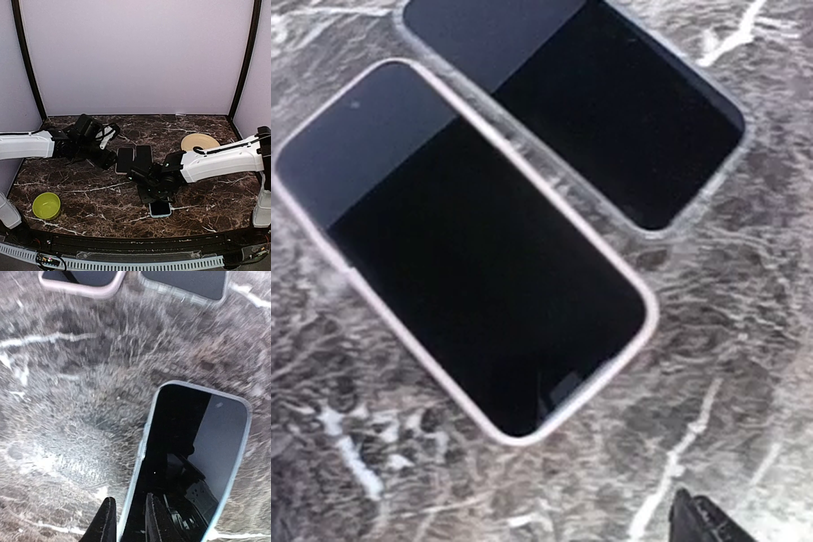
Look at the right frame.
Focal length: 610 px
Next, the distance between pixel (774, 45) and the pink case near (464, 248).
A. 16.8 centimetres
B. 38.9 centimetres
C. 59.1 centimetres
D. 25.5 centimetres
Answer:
A. 16.8 centimetres
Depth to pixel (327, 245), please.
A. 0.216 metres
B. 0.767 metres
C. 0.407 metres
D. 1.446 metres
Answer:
A. 0.216 metres
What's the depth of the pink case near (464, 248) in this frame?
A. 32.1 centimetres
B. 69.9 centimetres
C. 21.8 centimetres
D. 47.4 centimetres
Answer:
C. 21.8 centimetres
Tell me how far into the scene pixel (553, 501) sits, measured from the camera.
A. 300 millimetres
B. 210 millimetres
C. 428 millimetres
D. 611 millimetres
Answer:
B. 210 millimetres
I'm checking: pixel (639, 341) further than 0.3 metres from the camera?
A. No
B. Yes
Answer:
A. No
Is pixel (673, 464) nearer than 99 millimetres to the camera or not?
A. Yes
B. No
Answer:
B. No
